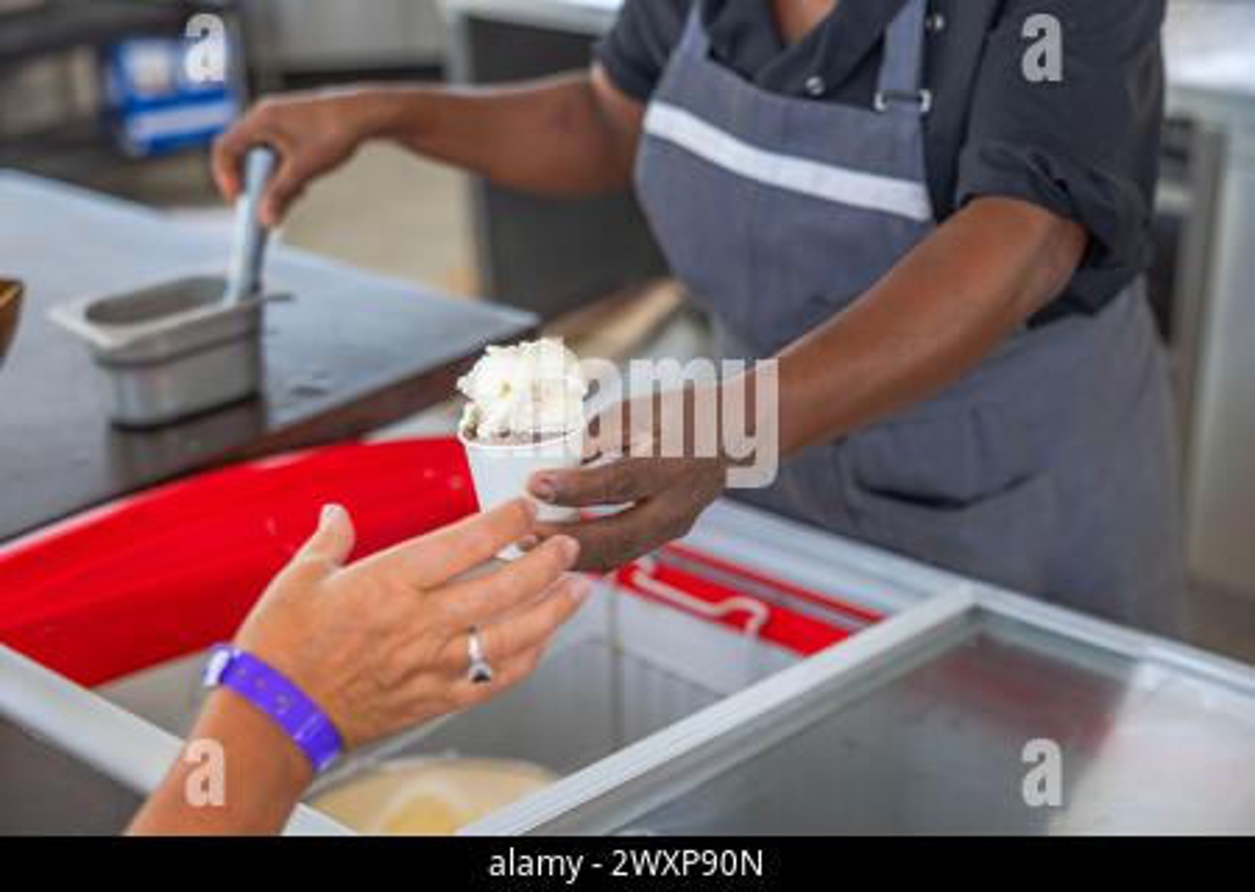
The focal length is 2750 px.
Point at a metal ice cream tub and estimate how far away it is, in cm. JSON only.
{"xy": [171, 349], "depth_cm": 197.6}
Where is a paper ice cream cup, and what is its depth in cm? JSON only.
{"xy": [517, 472], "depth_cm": 151.1}
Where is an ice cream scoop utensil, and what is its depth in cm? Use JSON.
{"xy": [249, 227], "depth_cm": 203.5}
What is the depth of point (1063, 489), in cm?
205.3
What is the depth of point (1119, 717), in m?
1.702
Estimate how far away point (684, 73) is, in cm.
205.1
